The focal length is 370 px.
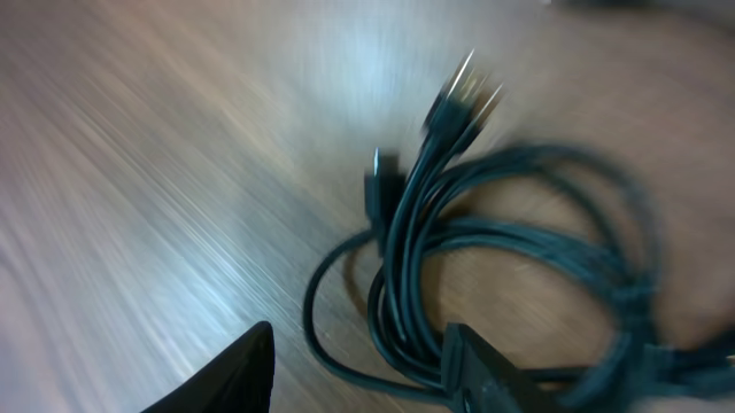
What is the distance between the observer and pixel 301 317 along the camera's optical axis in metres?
0.220

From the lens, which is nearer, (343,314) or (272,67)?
(343,314)

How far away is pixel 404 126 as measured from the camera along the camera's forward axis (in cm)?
21.1

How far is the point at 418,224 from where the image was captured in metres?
0.186

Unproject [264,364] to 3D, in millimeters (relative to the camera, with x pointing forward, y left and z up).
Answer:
(87, 23, -37)

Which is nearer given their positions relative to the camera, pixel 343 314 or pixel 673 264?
pixel 673 264

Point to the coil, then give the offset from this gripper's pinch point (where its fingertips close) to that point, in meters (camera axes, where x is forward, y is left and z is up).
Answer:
(414,263), offset (0.089, -0.025, 0.006)

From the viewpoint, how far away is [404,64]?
0.707 feet

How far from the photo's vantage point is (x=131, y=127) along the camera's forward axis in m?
0.291

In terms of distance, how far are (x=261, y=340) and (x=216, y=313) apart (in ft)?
0.594

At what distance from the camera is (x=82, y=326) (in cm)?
28.6

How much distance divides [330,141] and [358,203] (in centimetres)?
4.3

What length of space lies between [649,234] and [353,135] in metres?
0.155

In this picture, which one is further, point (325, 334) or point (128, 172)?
point (128, 172)

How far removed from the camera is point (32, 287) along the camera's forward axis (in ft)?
1.026

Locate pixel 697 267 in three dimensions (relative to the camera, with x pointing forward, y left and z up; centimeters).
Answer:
(15.7, -14.2, -2.7)

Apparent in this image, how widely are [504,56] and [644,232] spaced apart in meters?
0.109

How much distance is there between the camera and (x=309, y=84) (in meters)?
0.237
